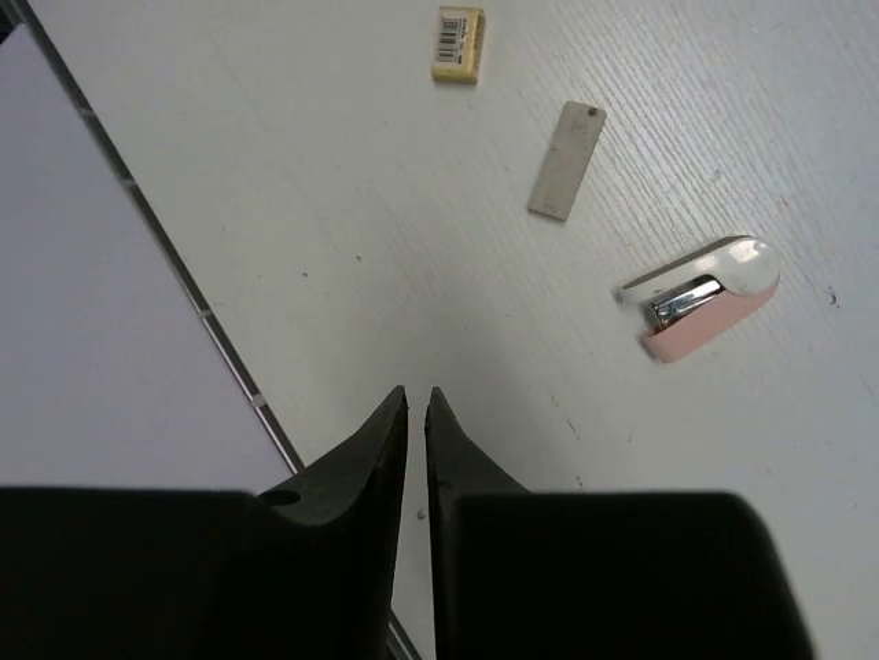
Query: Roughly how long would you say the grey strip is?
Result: approximately 0.055 m
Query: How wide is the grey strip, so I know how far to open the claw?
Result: approximately 0.021 m
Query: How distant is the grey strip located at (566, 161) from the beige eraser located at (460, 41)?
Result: approximately 0.079 m
